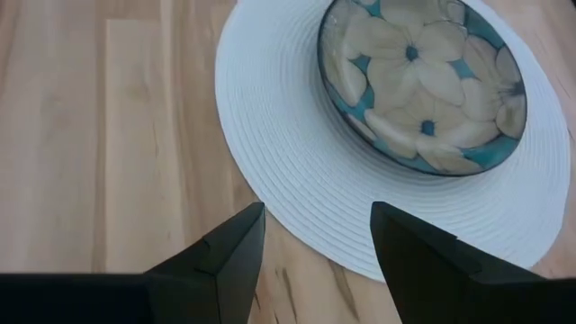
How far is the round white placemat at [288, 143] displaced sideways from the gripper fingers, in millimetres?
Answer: 12 millimetres left
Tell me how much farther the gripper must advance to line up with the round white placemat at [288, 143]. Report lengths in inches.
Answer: 5.4 inches
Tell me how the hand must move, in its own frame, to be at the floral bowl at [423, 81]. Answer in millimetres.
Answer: 120 millimetres right, then 32 millimetres up, then 201 millimetres forward
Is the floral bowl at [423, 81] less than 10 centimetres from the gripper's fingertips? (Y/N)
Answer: N
